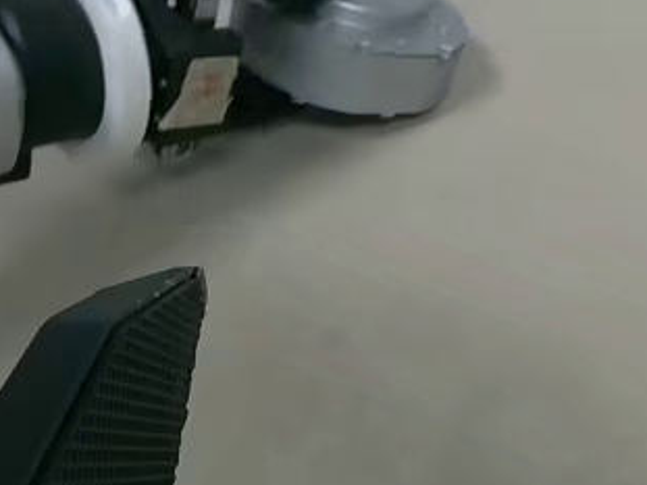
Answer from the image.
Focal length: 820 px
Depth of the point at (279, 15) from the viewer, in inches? 11.2 in
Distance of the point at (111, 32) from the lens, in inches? 9.2 in
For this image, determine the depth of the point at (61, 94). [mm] 233 mm
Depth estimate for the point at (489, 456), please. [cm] 18.8 cm
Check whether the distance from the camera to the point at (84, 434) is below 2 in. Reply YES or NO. NO
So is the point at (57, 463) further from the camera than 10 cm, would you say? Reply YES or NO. NO
